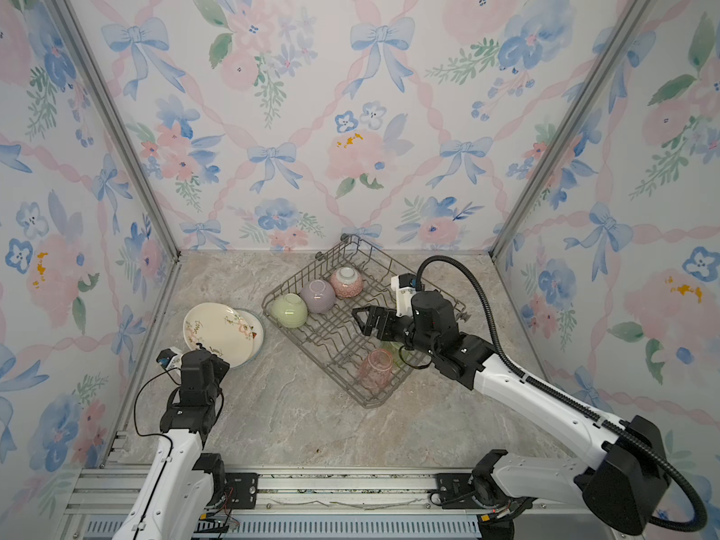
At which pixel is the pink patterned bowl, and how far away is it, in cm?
(347, 281), 107.8 cm
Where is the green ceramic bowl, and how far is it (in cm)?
(290, 310), 98.6 cm
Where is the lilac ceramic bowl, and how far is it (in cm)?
(317, 296), 104.6 cm
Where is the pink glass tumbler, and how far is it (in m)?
(375, 370), 0.846 m
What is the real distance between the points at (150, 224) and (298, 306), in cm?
57.8
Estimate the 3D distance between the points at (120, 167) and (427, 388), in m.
1.049
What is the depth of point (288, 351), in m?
0.975
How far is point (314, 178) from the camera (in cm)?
104.3
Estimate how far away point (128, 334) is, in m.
0.970
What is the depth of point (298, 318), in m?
0.989
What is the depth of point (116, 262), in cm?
91.9
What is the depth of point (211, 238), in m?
1.217
